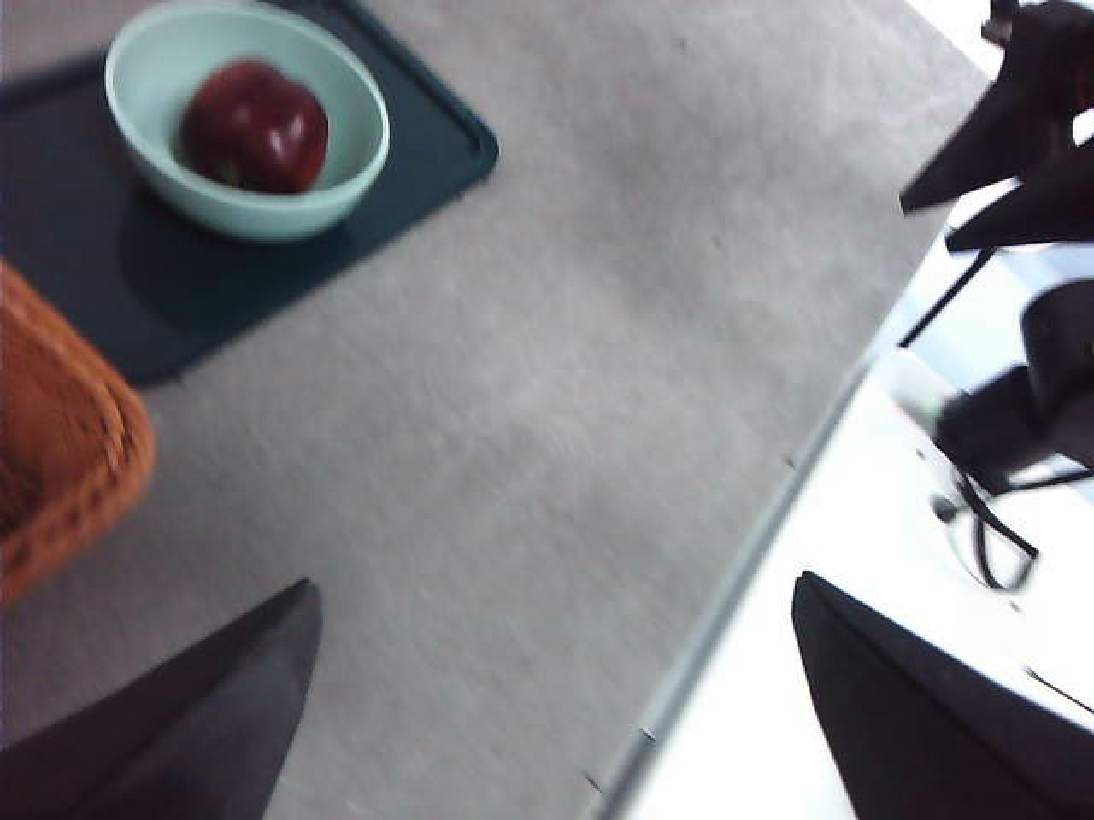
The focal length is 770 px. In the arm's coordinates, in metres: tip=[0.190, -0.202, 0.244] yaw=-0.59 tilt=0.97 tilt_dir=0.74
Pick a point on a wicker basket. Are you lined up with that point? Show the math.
Wicker basket: pixel (77, 443)
Where the gripper would land, going straight down: (373, 785)
Offset right in the image ≈ -0.122 m
Offset up in the image ≈ 0.096 m
Image right, in the arm's axes = (cos(yaw), sin(yaw)) = (cos(-0.59), sin(-0.59)) = (0.831, -0.556)
Image up, in the arm's axes = (-sin(yaw), cos(yaw)) = (0.556, 0.831)
Move = offset right × image right + offset up × image up = -0.122 × (0.831, -0.556) + 0.096 × (0.556, 0.831) = (-0.048, 0.148) m
Target = tip + move = (0.190, -0.202) + (-0.048, 0.148) = (0.142, -0.054) m
Distance to move = √((-0.048)² + 0.148²) = 0.156 m
Lined up (within 0.02 m)? 0.156 ≥ 0.02, so no
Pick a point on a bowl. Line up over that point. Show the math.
Bowl: pixel (164, 52)
Where the gripper would land, going straight down: (373, 785)
Offset right in the image ≈ -0.145 m
Offset up in the image ≈ 0.297 m
Image right, in the arm's axes = (cos(yaw), sin(yaw)) = (cos(-0.59), sin(-0.59)) = (0.831, -0.556)
Image up, in the arm's axes = (-sin(yaw), cos(yaw)) = (0.556, 0.831)
Move = offset right × image right + offset up × image up = -0.145 × (0.831, -0.556) + 0.297 × (0.556, 0.831) = (0.045, 0.327) m
Target = tip + move = (0.190, -0.202) + (0.045, 0.327) = (0.235, 0.125) m
Distance to move = √(0.045² + 0.327²) = 0.330 m
Already lined up (within 0.02 m)? 0.330 ≥ 0.02, so no
